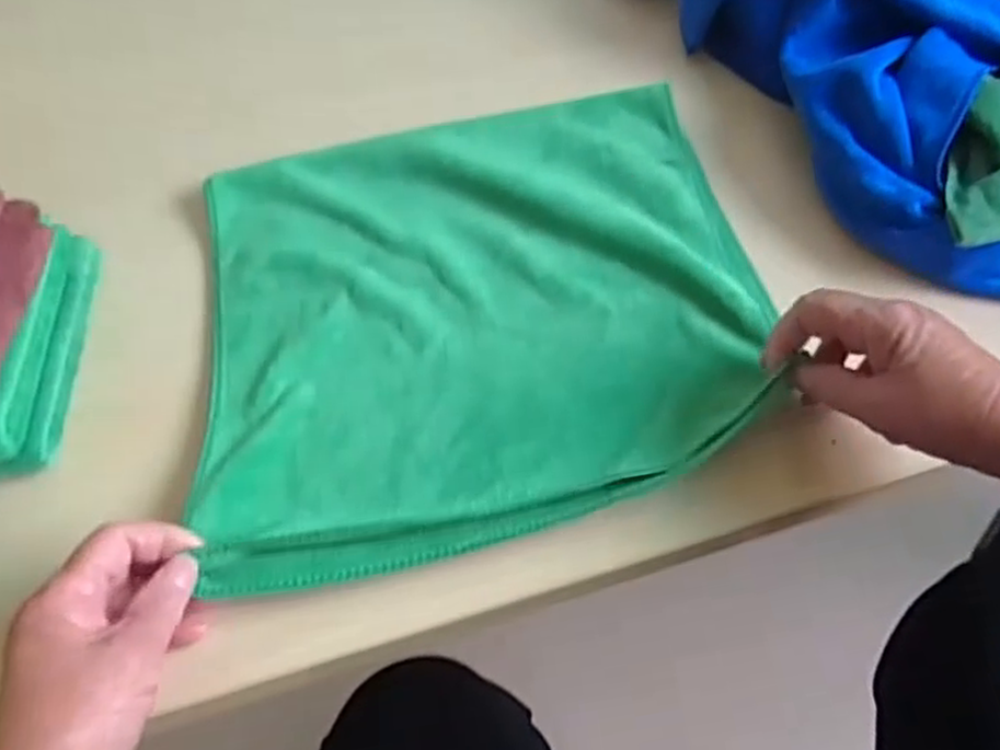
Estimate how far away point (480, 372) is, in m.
0.484
